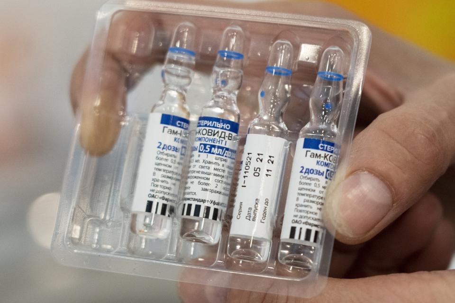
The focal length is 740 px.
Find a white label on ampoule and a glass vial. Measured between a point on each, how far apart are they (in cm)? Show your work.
White label on ampoule: pixel (259, 186), depth ≈ 19.3 cm
Glass vial: pixel (312, 169), depth ≈ 19.0 cm
Difference across the image ≈ 1.4 cm
Depth difference = 19.3 - 19.0 = 0.3 cm
Distance = √(difference across the image² + depth difference²) = √(1.4² + 0.3²) = 1.4 cm
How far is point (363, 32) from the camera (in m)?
0.206
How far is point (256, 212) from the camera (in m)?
0.191
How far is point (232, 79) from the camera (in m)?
0.208
